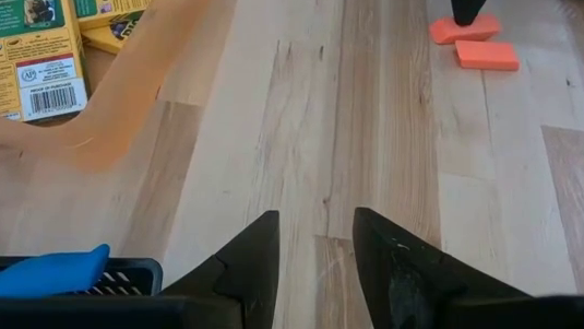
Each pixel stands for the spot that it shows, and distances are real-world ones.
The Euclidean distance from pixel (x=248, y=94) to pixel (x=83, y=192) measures 5.3in.
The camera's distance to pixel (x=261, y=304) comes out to 2.8in.
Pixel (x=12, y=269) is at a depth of 5.5in.
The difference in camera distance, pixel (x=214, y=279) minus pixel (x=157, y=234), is -6.2in.
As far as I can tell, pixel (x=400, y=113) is 10.9in from the camera.
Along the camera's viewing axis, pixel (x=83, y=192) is 9.0in out.
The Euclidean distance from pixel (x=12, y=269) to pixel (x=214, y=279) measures 5.0in.
